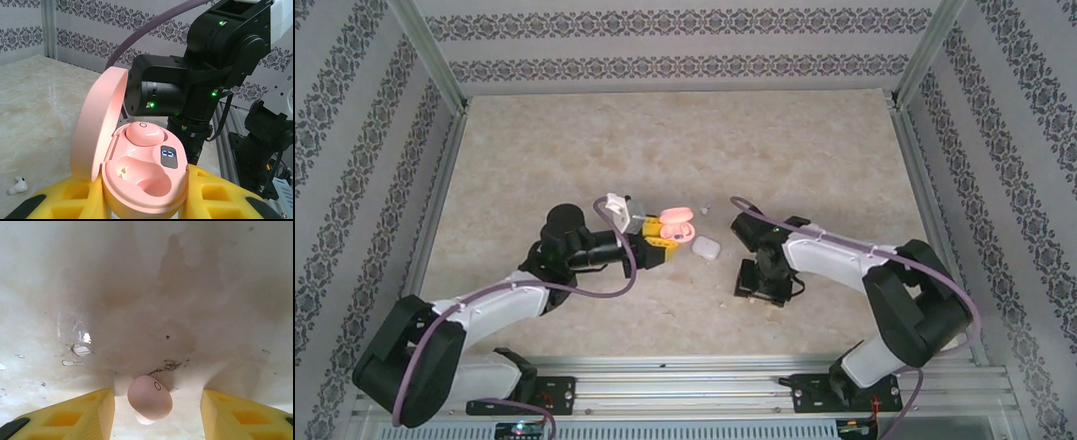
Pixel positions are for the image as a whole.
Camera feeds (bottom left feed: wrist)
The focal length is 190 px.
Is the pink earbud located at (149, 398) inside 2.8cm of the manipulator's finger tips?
Yes.
